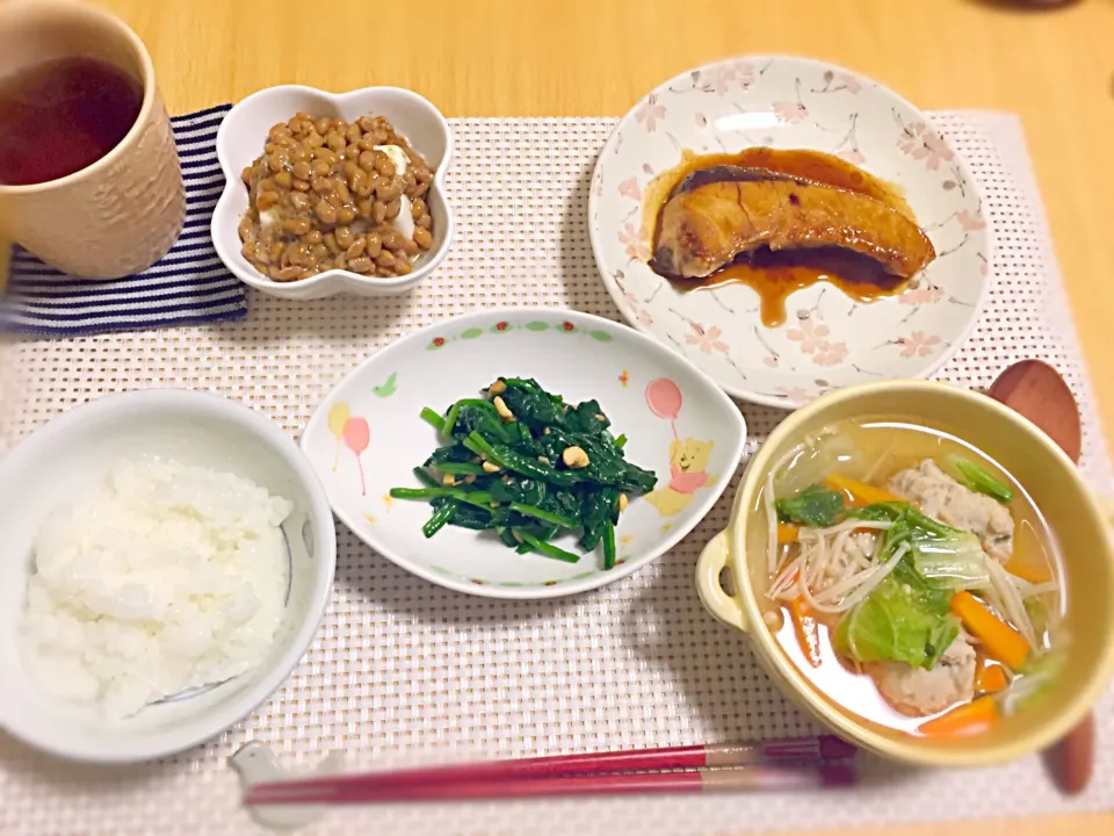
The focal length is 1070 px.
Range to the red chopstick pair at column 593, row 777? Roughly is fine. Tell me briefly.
Close to 0.38 m.
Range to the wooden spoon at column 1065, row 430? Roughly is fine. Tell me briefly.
Close to 0.43 m.
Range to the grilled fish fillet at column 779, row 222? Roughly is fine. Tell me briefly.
Close to 0.47 m.
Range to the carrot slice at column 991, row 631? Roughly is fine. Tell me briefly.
Close to 0.37 m.
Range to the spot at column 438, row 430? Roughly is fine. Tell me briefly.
Close to 0.43 m.
